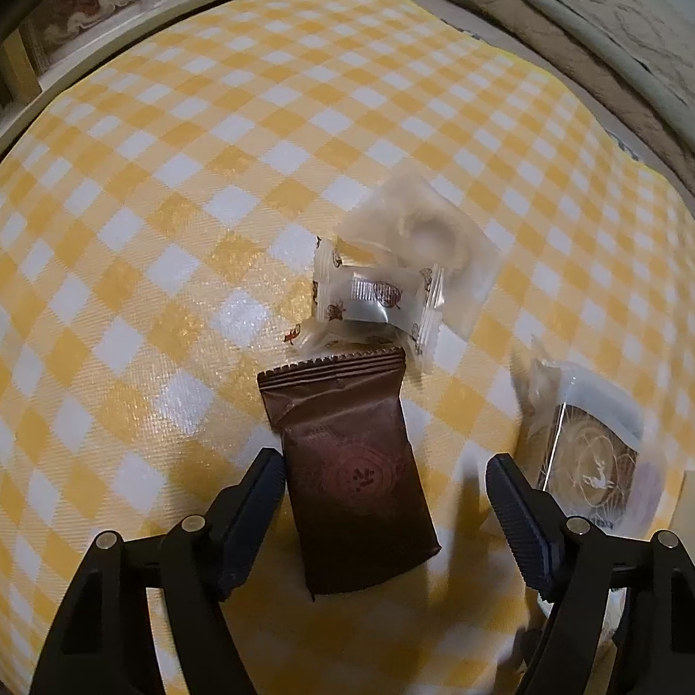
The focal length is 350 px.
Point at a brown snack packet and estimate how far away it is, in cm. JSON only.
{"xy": [358, 505], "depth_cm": 10.9}
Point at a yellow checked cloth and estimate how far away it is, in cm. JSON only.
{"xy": [132, 259], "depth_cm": 11.5}
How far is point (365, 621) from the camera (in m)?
0.113
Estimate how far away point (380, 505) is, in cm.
11.0
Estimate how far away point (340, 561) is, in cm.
10.7
